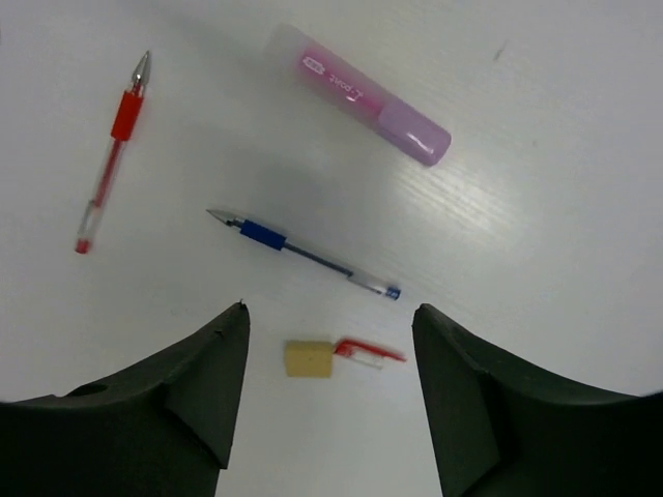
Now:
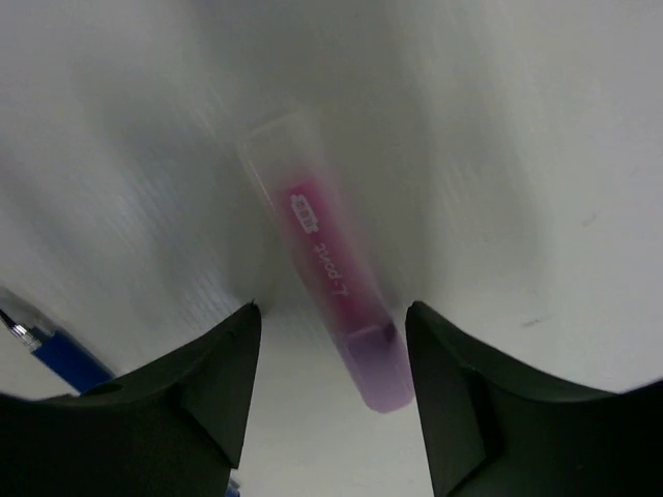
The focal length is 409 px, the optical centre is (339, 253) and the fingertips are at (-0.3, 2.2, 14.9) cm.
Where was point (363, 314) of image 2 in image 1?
[381, 100]
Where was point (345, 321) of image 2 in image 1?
[370, 109]
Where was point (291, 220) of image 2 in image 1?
[307, 72]
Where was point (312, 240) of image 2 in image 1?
[326, 76]
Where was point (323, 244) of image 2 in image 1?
[333, 75]
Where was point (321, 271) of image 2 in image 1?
[339, 91]
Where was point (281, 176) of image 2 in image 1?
[293, 53]
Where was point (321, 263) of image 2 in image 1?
[337, 85]
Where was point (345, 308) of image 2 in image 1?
[365, 103]
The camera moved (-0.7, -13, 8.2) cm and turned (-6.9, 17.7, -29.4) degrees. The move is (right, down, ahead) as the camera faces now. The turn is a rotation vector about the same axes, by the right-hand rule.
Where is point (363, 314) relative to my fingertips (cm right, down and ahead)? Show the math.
Match in image 1: (381, 100)
Lens distortion: small
With the camera's turn undone = (381, 100) rotated by (6.9, -17.7, 29.4) degrees = (344, 56)
Disparity in y = 56 − 314 = -258 px
Pixels from centre = 56 − 253 = -197 px
Depth = (focal length × move down − pixels from centre × move ahead) / disparity = (409 × (-13) − (-197) × 8.2) / (-258) = (-5317 − (-1615.4)) / (-258) = -3701.6 / (-258) = 14.3 cm
Right of the camera = (x − centre x) × depth / focal length = (363 − 339) × 14.3 / 409 = 0.8 cm
Down from the camera = (y − centre y) × depth / focal length = (314 − 253) × 14.3 / 409 = 2.1 cm
From the fingertips = (right, down, depth) − fingertips = (0.8, 2.1, 14.3) − (-0.3, 2.2, 14.9) = (1.1, -0.1, -0.6) cm
Between the fingers? yes
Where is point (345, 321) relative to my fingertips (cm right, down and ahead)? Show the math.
Match in image 1: (370, 109)
Lens distortion: small
With the camera's turn undone = (370, 109) rotated by (6.9, -17.7, 29.4) degrees = (330, 57)
Disparity in y = 57 − 321 = -264 px
Pixels from centre = 57 − 253 = -196 px
Depth = (focal length × move down − pixels from centre × move ahead) / disparity = (409 × (-13) − (-196) × 8.2) / (-264) = (-5317 − (-1607.2)) / (-264) = -3709.8 / (-264) = 14.1 cm
Right of the camera = (x − centre x) × depth / focal length = (345 − 339) × 14.1 / 409 = 0.2 cm
Down from the camera = (y − centre y) × depth / focal length = (321 − 253) × 14.1 / 409 = 2.3 cm
From the fingertips = (right, down, depth) − fingertips = (0.2, 2.3, 14.1) − (-0.3, 2.2, 14.9) = (0.5, 0.1, -0.8) cm
Between the fingers? yes
